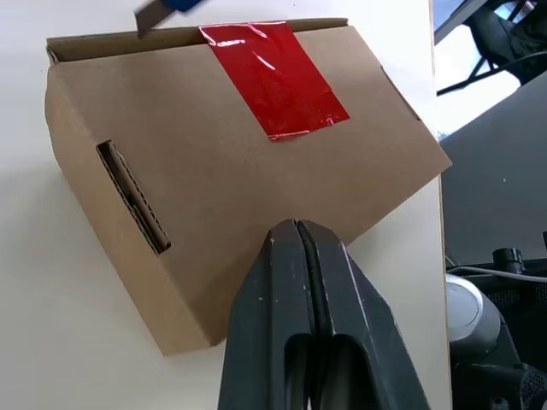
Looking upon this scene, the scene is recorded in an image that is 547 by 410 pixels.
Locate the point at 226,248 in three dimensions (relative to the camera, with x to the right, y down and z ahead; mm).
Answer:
(-13, 12, 92)

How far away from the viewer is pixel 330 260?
0.070 meters

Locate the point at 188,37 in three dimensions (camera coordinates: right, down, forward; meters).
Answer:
(-0.030, -0.060, 0.119)

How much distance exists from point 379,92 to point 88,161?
12.6 cm

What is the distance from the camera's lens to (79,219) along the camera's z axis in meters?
0.127

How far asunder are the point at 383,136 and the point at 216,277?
97 millimetres

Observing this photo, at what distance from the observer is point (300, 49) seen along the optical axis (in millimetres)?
141

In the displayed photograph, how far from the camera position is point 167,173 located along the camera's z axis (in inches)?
3.69

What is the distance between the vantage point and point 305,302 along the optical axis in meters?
0.061

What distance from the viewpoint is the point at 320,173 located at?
119 millimetres

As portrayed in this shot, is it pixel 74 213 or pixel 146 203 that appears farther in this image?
pixel 74 213

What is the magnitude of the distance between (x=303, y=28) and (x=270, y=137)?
69 mm

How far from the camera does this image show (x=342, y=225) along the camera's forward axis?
11.4 cm

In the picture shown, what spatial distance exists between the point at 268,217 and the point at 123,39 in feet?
0.234

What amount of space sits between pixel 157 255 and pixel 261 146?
49 millimetres

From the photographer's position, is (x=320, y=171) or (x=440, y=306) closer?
(x=320, y=171)

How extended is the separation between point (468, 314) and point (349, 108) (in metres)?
0.279

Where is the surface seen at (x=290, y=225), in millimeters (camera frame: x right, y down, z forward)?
(5, 5, 88)

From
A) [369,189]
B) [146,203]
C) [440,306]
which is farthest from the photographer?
[440,306]

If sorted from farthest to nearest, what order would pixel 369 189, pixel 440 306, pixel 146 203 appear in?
1. pixel 440 306
2. pixel 369 189
3. pixel 146 203

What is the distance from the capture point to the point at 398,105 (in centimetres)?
16.1

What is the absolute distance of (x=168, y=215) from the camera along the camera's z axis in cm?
9.0

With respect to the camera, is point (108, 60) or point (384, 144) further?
point (384, 144)
